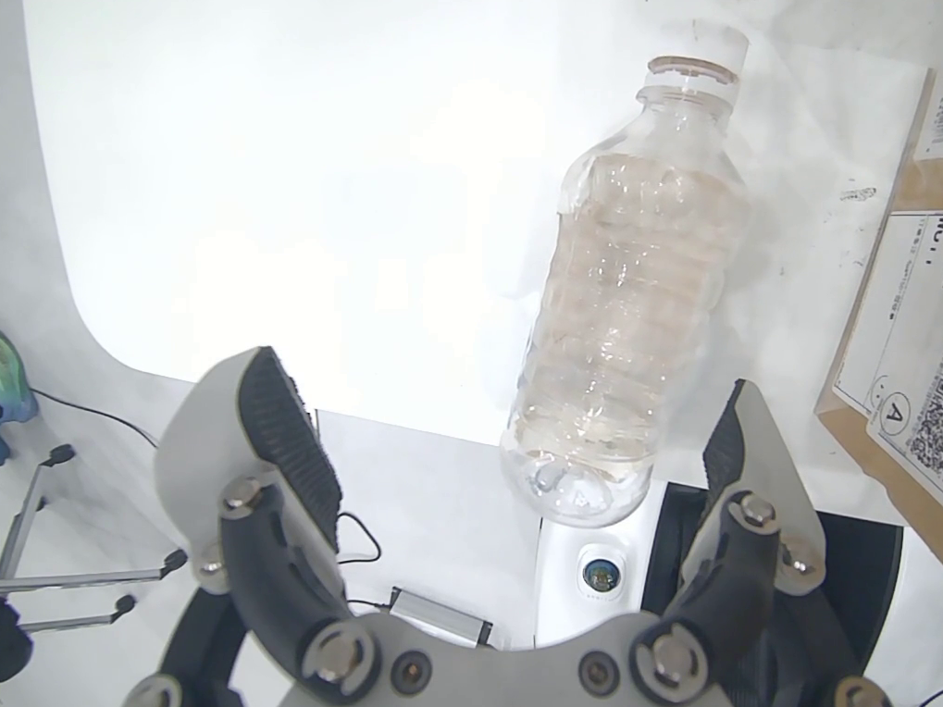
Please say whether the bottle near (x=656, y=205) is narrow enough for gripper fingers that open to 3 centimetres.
no
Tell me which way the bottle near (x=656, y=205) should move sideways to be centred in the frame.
left
